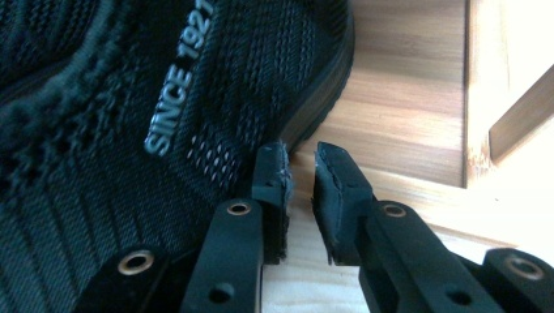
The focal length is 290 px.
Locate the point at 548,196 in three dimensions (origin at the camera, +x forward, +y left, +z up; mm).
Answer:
(121, -116, -17)

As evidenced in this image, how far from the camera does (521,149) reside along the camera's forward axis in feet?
0.371

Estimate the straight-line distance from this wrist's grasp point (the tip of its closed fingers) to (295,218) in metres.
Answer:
0.033

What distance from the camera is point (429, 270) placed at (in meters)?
0.053

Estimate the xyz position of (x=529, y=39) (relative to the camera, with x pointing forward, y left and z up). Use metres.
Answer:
(0.162, -0.145, 0.067)

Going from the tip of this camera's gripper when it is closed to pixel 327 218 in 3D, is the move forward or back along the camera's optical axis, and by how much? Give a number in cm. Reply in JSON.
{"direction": "back", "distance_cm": 2.4}

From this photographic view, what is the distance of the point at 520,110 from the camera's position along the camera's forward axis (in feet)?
0.370

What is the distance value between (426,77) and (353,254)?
12.5cm

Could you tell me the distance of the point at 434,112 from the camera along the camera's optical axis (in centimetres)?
14.8

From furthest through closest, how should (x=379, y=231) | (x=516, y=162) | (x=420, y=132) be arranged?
(x=420, y=132) > (x=516, y=162) > (x=379, y=231)

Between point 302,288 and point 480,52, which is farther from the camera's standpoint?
point 480,52

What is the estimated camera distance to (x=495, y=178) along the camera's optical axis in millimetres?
125

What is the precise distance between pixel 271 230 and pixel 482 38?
6.85 inches

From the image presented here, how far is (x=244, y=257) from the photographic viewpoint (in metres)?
0.056

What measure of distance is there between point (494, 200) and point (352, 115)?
0.245 ft

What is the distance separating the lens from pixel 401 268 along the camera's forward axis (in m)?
0.055

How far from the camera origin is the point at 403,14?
0.188m

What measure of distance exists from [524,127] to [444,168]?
34mm

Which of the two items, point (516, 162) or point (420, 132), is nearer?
point (516, 162)

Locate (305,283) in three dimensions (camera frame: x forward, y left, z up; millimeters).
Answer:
(124, -12, -56)

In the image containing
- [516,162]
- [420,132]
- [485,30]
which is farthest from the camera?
[485,30]

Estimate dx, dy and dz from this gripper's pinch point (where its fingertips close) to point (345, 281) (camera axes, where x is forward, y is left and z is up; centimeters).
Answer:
(1.0, -2.1, -4.8)

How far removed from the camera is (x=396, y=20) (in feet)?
0.610

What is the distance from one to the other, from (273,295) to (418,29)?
0.178 meters

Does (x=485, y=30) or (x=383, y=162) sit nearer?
(x=383, y=162)

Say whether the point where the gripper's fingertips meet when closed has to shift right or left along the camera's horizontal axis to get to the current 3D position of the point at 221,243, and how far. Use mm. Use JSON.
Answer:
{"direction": "left", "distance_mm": 20}
